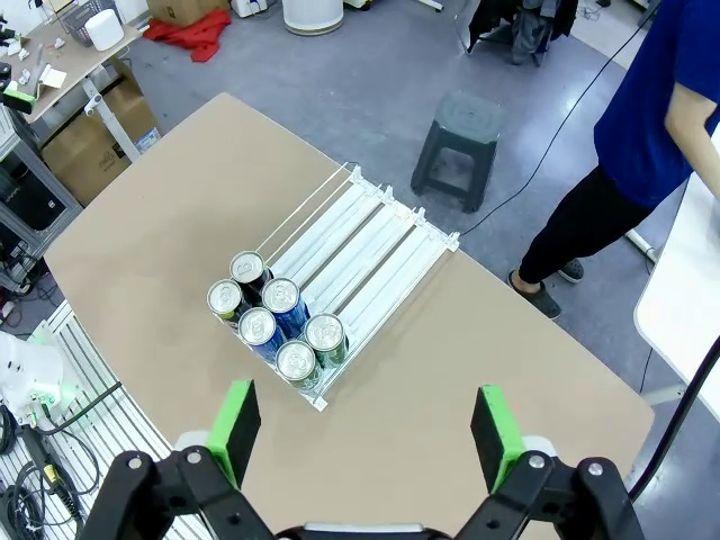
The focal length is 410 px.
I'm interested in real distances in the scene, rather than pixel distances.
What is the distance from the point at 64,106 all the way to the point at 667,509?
3596mm

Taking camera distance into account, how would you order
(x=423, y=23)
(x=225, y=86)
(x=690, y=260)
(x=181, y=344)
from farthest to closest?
1. (x=423, y=23)
2. (x=225, y=86)
3. (x=690, y=260)
4. (x=181, y=344)

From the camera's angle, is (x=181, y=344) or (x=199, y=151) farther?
(x=199, y=151)

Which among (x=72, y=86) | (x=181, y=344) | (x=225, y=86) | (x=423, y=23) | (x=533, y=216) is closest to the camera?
(x=181, y=344)

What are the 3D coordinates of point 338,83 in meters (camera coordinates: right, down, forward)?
(-0.109, -1.097, 2.069)

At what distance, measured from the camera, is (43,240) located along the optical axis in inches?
62.54

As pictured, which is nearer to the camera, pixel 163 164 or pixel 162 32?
pixel 163 164

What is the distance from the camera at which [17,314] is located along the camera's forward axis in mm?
1581

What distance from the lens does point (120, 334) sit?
0.667 meters

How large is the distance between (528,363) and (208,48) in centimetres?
262.5

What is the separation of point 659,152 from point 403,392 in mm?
769

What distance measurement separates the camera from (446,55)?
7.137ft

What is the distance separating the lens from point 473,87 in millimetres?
2071

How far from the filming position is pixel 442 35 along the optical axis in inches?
88.99

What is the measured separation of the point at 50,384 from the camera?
704mm

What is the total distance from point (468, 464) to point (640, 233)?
1850mm

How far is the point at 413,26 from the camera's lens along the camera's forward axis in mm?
2297

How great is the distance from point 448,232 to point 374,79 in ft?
3.356

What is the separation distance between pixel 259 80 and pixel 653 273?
7.070 ft

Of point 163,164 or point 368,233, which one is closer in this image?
point 368,233

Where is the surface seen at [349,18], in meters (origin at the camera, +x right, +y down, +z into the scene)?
(-0.056, -1.760, 2.323)

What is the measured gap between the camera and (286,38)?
224.7 cm

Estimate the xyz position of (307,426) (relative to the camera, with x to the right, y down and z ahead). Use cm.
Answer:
(-7.8, 22.8, 60.8)
